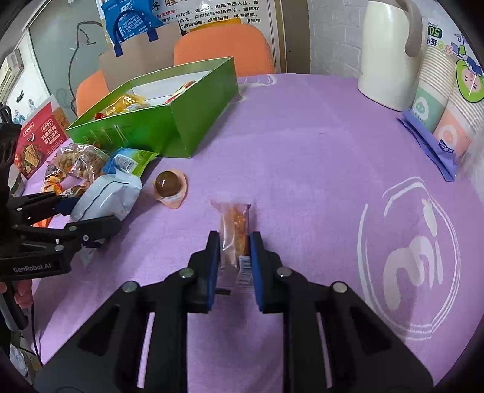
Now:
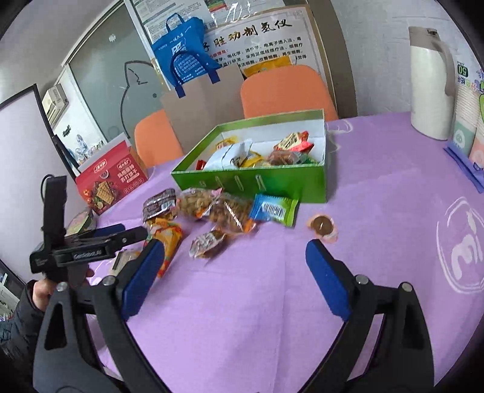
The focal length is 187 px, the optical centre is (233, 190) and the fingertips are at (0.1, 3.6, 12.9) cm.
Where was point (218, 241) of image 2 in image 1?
[73, 196]
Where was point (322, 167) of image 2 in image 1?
[169, 107]
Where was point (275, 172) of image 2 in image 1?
[127, 118]
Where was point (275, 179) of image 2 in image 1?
[134, 128]
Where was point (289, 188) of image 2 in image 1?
[151, 139]
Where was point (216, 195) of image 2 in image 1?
[84, 148]
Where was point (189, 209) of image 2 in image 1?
[66, 164]
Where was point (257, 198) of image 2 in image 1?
[119, 151]
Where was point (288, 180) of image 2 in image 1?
[149, 129]
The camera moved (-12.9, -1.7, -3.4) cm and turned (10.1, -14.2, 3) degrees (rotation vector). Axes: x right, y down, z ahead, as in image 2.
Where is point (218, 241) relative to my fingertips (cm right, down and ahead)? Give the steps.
Same point in image 1: (73, 196)
Lens distortion: too large to triangulate
Depth ≈ 23.9 cm
Right of the camera ≈ -2.0 cm
Down from the camera ≈ 6.8 cm
From the fingertips = (right, down, depth) - fingertips = (-2.0, 6.8, 23.9) - (0.1, 3.6, 12.9) = (-2.1, 3.2, 11.0) cm
If I closed now, would that point be between the fingertips? no
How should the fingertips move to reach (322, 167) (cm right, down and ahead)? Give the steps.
Same point in image 1: (169, 107)
Lens distortion: too large to triangulate
Depth ≈ 20.7 cm
Right of the camera ≈ 10.8 cm
Down from the camera ≈ -2.7 cm
From the fingertips = (right, down, depth) - fingertips = (10.8, -2.7, 20.7) - (0.1, 3.6, 12.9) = (10.7, -6.3, 7.8) cm
If I closed now, would that point be between the fingertips? no
